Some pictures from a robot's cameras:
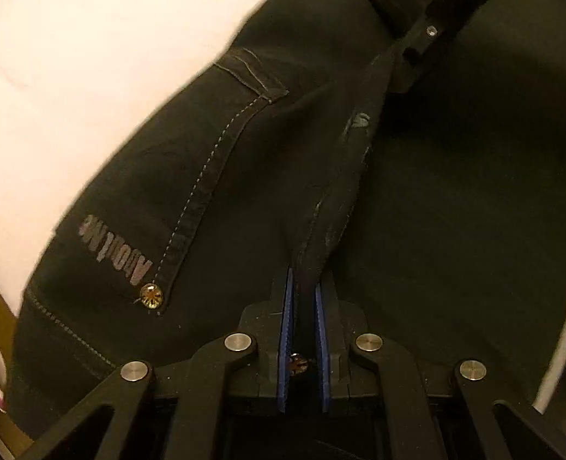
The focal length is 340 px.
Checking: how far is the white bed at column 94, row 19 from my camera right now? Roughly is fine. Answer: 35 cm
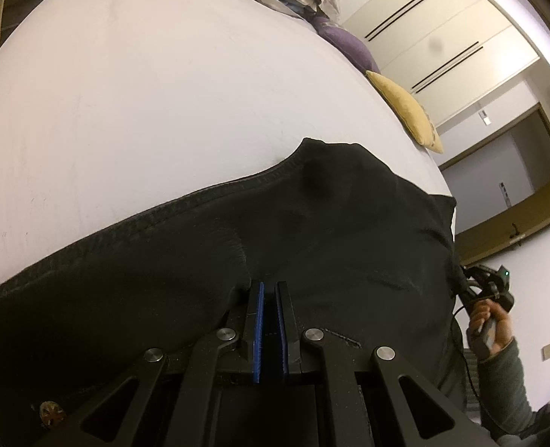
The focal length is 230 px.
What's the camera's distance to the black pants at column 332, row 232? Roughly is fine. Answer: 18 cm
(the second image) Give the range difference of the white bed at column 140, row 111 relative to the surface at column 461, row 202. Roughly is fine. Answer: -213 cm
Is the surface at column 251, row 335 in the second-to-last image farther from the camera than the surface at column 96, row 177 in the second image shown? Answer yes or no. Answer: no
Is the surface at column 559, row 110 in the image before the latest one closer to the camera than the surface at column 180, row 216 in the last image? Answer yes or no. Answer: no
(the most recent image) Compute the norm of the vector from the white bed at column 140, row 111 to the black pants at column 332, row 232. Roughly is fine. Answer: 19 cm
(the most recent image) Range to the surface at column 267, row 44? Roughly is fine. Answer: 39 cm
